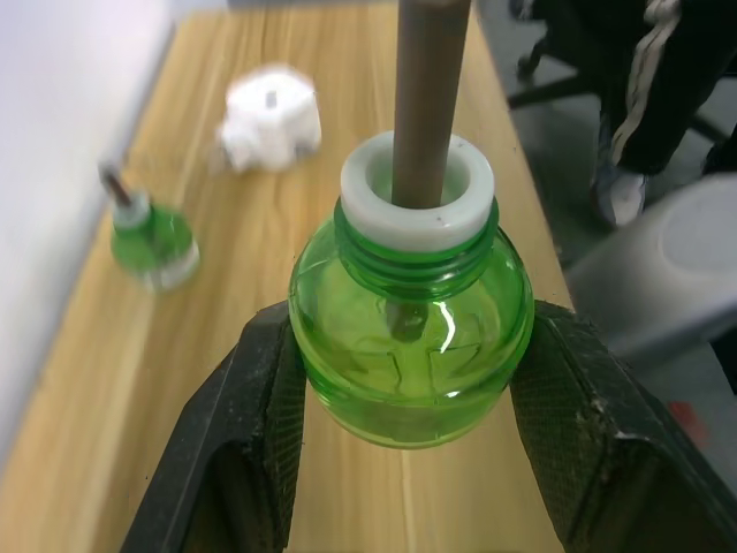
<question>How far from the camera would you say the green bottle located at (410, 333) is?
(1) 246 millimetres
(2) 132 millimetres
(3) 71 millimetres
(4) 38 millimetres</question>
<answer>(3) 71 millimetres</answer>
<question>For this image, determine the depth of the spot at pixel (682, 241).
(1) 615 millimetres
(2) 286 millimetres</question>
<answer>(2) 286 millimetres</answer>
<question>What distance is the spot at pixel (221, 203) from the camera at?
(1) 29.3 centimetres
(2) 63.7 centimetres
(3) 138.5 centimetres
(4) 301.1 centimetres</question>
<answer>(1) 29.3 centimetres</answer>
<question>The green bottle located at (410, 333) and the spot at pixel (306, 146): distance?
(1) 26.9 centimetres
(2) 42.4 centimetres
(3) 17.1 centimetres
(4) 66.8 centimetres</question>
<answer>(1) 26.9 centimetres</answer>
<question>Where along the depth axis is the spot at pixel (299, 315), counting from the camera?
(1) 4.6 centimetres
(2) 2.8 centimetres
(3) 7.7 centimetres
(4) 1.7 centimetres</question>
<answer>(3) 7.7 centimetres</answer>
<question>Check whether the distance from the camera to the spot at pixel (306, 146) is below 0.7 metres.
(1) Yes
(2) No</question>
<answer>(1) Yes</answer>
